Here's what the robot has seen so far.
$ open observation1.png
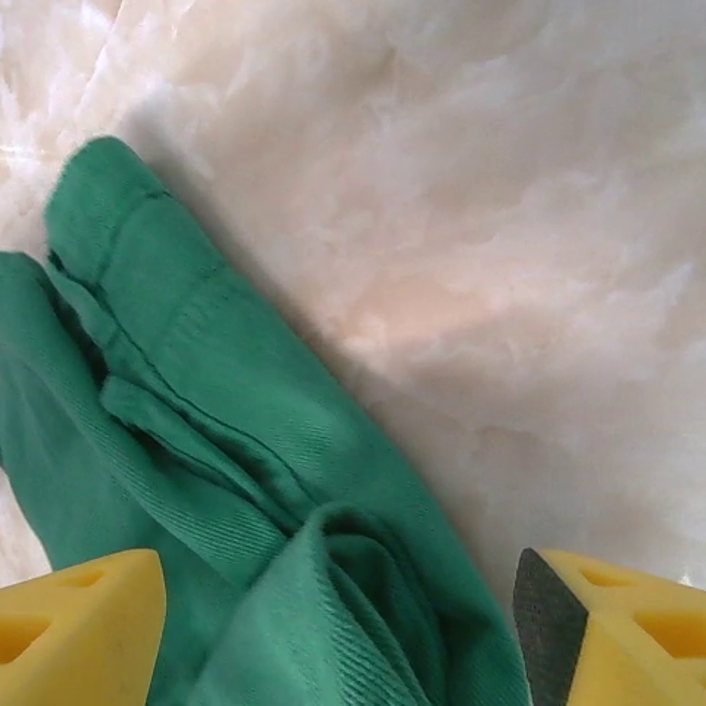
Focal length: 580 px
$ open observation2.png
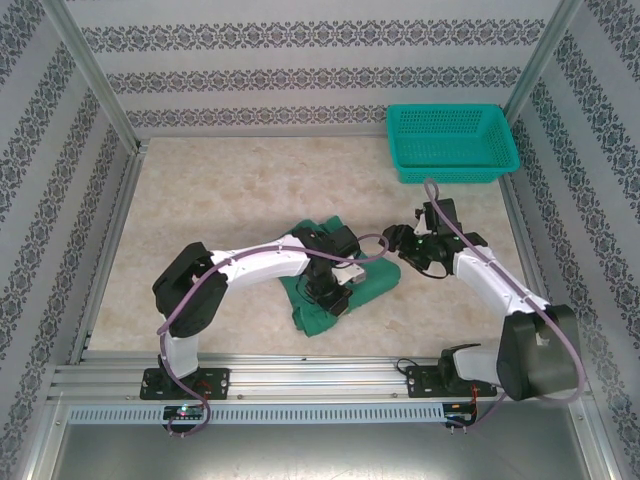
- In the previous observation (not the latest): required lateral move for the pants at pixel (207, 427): left
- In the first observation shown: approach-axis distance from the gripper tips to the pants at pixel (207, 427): 104mm
